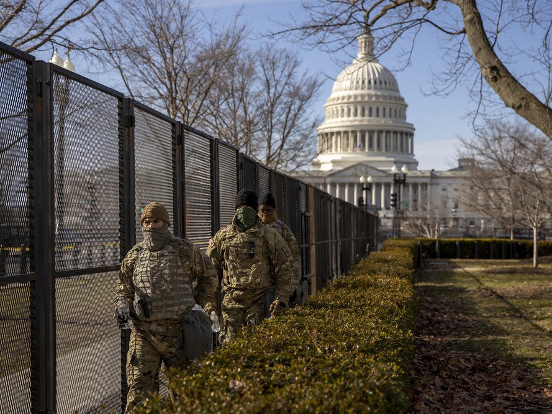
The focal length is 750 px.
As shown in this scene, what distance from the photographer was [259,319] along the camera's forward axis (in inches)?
258

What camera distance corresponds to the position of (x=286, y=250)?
6590 mm

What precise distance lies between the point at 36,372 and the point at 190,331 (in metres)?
1.17

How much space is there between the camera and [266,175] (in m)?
11.2

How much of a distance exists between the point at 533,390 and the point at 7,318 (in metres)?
5.57

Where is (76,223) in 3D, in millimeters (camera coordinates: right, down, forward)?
(-1246, 105, 4665)

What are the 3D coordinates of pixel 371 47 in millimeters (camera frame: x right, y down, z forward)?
(2402, -4009, 18772)

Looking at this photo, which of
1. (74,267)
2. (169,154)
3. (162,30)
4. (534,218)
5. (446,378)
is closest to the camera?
(74,267)

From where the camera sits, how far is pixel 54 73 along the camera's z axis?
438cm

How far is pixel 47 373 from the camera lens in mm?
4216

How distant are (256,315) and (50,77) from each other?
3.05m

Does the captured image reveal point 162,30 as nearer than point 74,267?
No

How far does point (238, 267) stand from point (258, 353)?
8.25 feet

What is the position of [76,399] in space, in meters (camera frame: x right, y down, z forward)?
(-1.24, 1.20, 4.67)

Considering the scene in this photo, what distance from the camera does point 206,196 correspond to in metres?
7.86

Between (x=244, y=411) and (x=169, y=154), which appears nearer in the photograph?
(x=244, y=411)

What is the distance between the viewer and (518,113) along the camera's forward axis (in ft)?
51.2

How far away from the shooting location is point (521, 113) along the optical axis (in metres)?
15.5

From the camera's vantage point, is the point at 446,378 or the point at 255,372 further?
the point at 446,378

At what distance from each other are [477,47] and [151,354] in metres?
12.8

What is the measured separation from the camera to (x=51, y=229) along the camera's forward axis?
4251 mm

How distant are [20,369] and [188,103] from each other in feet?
65.3

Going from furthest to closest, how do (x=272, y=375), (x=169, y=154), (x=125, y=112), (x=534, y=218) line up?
(x=534, y=218), (x=169, y=154), (x=125, y=112), (x=272, y=375)
